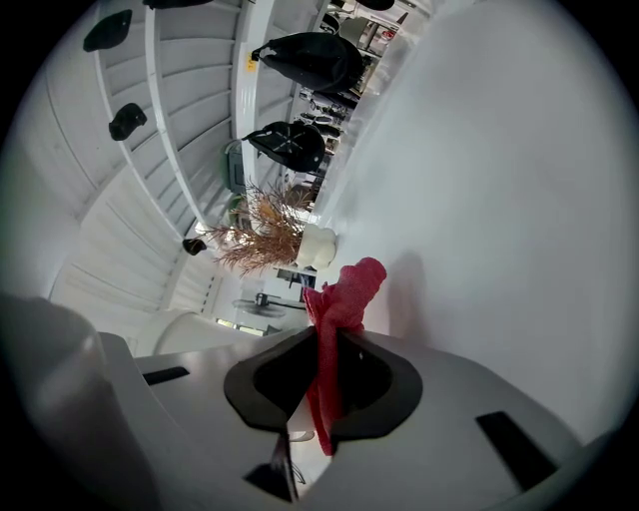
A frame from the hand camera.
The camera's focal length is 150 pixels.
Prompt: i need the depth for the crumpled red cloth seen at <349, 294>
Response: 4.1 inches

Prompt: Estimate the distance that separates point <276, 166> and the crumpled red cloth seen at <349, 294>.
Response: 43.5 inches

Prompt: How far from the camera would you say point <435, 221> is?
Response: 3.8 inches

Prompt: Please give distance of point <451, 149> from point <400, 147>.
Response: 3.8 inches

Prompt: Determine whether point <347, 331> is located at a distance greater than 7 inches from the camera. Answer yes or no.
Response: no

